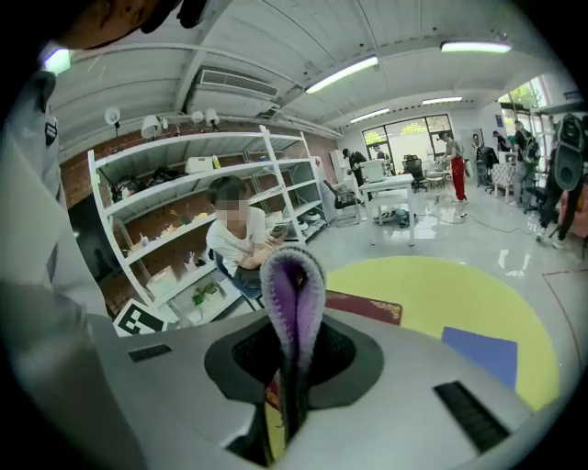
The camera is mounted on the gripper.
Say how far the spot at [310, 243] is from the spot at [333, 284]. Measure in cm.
224.2
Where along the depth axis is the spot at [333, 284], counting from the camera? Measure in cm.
37.7
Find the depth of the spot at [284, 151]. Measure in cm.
291.7
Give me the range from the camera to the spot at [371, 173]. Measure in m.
1.491
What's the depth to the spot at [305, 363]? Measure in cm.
7.4
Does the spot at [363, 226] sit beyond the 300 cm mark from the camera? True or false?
False
